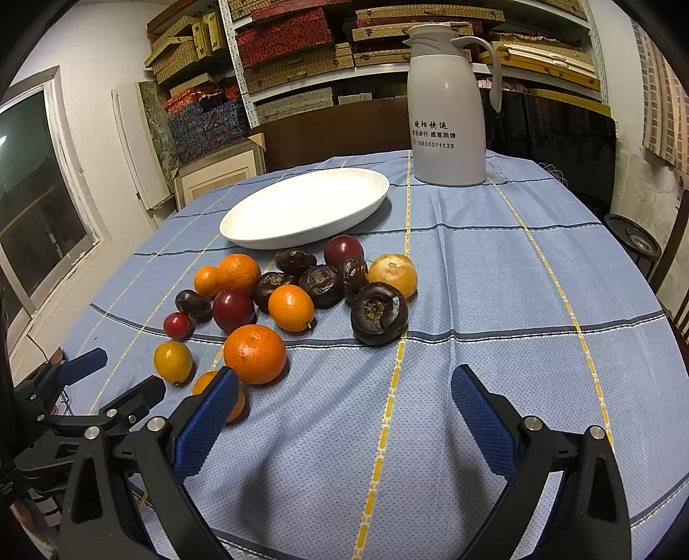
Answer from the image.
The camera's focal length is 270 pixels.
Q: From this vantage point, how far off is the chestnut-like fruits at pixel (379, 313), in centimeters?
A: Its depth is about 18.8 cm.
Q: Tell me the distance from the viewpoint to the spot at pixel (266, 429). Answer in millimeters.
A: Roughly 155 mm.
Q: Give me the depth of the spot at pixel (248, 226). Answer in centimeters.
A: About 39.3 cm.
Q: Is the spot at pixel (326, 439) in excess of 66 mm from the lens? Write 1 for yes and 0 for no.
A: 1
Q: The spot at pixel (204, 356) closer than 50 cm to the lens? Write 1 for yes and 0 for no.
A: 1
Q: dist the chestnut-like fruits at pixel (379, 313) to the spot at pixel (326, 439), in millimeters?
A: The distance is about 93 mm.
